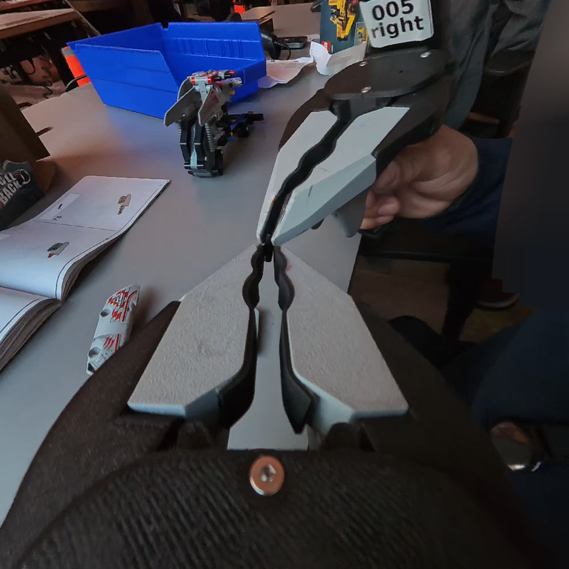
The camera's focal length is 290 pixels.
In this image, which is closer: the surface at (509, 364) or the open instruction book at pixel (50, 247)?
the surface at (509, 364)

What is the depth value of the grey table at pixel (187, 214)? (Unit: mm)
305 mm

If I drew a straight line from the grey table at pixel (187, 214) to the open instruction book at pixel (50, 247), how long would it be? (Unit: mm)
130 mm

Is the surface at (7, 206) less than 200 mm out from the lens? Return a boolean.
false

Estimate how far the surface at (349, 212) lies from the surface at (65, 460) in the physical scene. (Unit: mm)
162 mm

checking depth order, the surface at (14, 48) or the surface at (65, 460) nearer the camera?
the surface at (65, 460)

